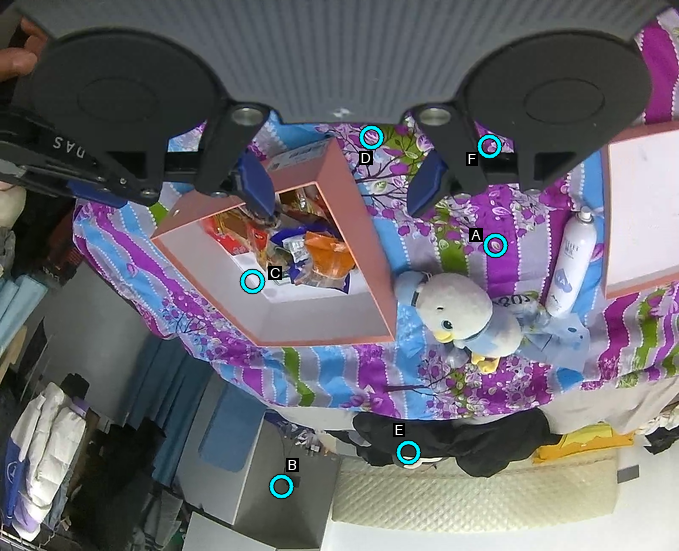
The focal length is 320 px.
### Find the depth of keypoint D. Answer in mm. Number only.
366

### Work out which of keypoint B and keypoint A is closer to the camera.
keypoint A

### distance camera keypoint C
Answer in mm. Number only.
680

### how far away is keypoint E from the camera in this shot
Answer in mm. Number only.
1060

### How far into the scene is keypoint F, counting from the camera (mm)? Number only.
346

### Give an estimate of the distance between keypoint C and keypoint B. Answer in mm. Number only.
1938

